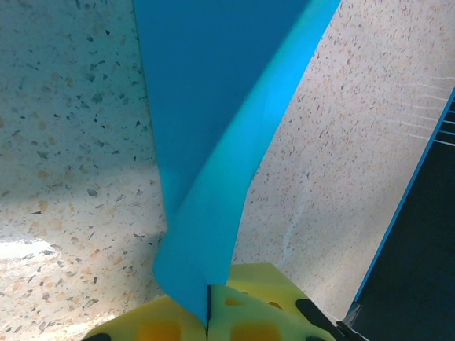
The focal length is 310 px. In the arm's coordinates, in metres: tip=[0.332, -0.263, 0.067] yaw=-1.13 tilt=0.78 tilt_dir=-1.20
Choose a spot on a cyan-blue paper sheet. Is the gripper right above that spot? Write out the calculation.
Cyan-blue paper sheet: at (225, 62)
Spot straight below the gripper: (114, 222)
Offset right in the image ≈ 0.053 m
Offset up in the image ≈ 0.059 m
Image right, in the arm's axes = (cos(yaw), sin(yaw)) = (cos(-1.13), sin(-1.13)) = (0.427, -0.904)
Image up, in the arm's axes = (-sin(yaw), cos(yaw)) = (0.904, 0.427)
Move = offset right × image right + offset up × image up = 0.053 × (0.427, -0.904) + 0.059 × (0.904, 0.427) = (0.076, -0.023) m
Goal = tip + move = (0.332, -0.263) + (0.076, -0.023) = (0.408, -0.286) m
Length of the move = √(0.076² + (-0.023)²) = 0.079 m
Lined up (within 0.02 m)? 0.079 ≥ 0.02, so no
